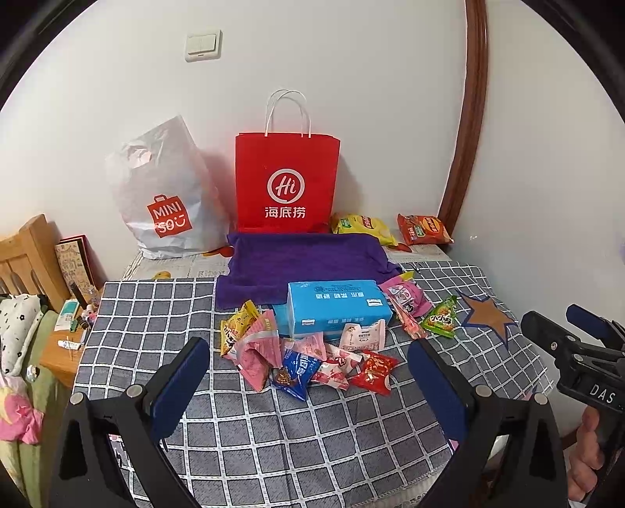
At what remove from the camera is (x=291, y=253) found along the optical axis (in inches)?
22.23

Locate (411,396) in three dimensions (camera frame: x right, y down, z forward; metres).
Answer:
(0.147, 0.178, 0.288)

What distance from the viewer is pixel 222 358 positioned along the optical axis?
32.2 centimetres

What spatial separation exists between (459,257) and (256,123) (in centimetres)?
77.0

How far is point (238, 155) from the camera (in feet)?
1.480

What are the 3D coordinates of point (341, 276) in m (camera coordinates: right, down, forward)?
(0.071, 0.011, 0.510)

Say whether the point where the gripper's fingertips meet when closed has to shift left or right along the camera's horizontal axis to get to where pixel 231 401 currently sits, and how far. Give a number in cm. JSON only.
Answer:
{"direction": "left", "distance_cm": 9.6}

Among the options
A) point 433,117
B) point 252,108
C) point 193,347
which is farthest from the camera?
point 433,117

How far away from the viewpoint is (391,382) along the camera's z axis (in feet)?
0.989

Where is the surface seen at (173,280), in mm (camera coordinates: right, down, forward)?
(-268, 18, 425)

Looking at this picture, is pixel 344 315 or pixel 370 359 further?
pixel 344 315

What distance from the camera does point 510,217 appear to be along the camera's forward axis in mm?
493

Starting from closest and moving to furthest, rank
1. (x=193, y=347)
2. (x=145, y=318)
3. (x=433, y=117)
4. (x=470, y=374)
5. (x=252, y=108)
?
(x=193, y=347)
(x=470, y=374)
(x=145, y=318)
(x=252, y=108)
(x=433, y=117)

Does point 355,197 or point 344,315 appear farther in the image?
point 355,197

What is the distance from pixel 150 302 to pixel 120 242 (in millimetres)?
395

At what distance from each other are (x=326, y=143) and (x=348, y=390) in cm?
46.9

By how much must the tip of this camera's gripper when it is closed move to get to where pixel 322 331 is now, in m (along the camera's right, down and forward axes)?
(0.022, 0.054, 0.222)

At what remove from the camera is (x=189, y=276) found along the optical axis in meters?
0.467

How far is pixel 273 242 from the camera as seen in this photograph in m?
0.574

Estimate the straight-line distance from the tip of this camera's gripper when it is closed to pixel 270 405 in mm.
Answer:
197

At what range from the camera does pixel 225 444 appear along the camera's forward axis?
8.62 inches

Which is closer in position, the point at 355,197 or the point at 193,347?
the point at 193,347

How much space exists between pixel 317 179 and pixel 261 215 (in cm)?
15.5

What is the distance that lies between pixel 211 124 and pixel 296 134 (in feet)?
0.709

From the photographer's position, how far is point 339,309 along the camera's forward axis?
35.2 cm

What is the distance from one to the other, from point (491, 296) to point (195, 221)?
30.94 inches

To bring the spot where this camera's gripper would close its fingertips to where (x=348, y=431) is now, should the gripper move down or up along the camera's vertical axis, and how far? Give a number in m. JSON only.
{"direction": "down", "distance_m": 0.163}
